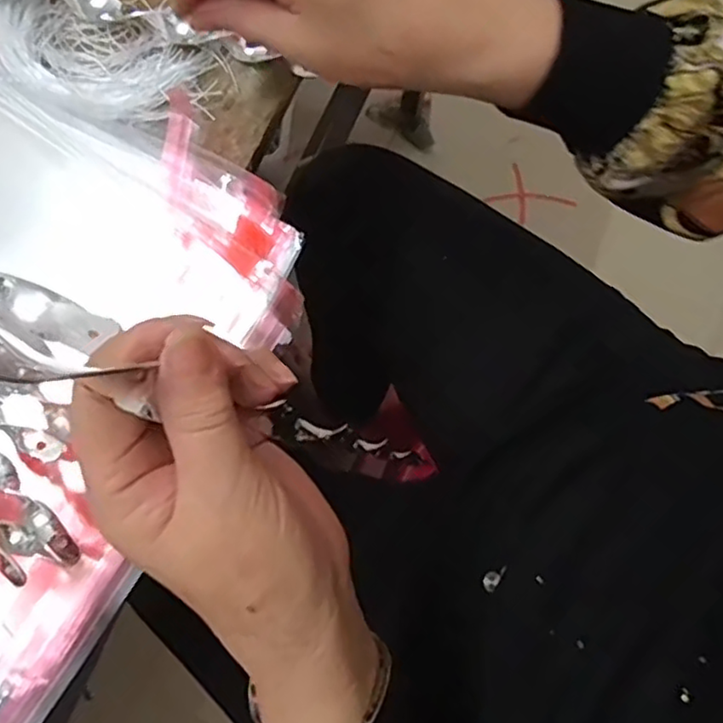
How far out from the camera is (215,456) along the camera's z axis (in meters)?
0.198

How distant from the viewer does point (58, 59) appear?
0.325 meters

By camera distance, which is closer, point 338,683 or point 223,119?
point 338,683

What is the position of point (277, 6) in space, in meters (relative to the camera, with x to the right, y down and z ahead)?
(-0.034, -0.144, 0.245)

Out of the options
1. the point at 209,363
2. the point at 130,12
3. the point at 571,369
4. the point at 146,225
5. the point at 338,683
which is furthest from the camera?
the point at 571,369

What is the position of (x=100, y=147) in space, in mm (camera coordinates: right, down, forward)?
(-133, -109, 310)

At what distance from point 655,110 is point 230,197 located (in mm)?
193

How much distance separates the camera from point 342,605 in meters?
0.233

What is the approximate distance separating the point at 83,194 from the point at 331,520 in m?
0.196

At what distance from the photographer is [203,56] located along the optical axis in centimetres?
32.9

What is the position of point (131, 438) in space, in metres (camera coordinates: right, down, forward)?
(-0.073, 0.023, 0.205)

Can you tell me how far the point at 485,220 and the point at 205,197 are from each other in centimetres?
27.3

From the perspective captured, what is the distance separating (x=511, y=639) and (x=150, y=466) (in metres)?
0.194

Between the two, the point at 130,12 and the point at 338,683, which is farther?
the point at 130,12

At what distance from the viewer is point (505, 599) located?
1.084ft

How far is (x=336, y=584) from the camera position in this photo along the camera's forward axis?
0.754 feet

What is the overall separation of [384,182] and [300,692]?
1.205ft

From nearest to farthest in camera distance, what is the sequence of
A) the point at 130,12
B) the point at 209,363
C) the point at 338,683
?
the point at 209,363
the point at 338,683
the point at 130,12

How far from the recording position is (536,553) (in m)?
0.335

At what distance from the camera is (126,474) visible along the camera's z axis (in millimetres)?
203

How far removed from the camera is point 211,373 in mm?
200

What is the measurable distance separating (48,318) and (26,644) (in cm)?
13.8

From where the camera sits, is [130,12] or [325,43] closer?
[325,43]
